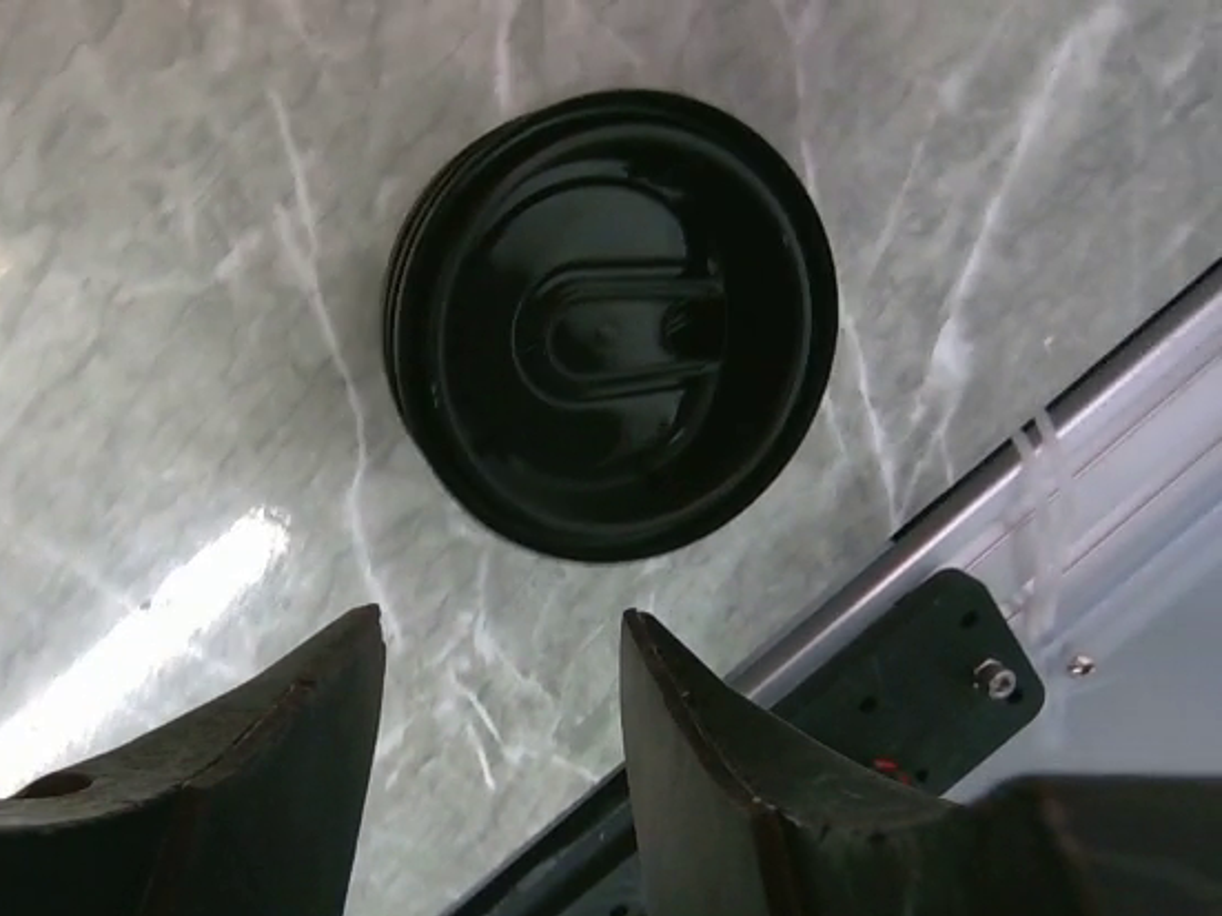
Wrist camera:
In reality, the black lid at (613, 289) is 9 cm wide.
